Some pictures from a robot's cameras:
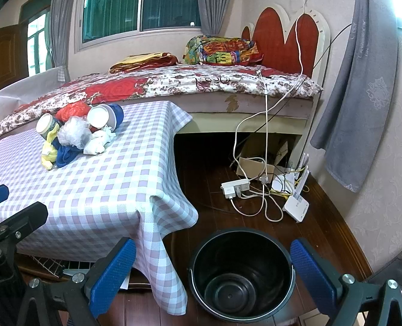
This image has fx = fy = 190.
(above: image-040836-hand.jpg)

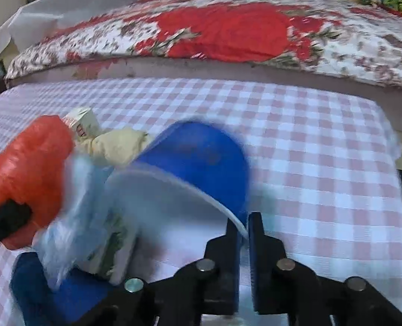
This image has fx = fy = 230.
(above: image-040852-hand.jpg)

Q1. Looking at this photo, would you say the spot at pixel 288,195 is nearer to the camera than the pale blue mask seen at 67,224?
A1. No.

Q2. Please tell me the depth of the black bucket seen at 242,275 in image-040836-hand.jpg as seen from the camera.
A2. 51.7 cm.

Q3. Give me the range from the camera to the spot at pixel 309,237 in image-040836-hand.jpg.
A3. 65.8 cm.

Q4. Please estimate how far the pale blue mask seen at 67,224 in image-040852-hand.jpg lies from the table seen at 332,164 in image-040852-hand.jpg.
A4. 21.0 cm.

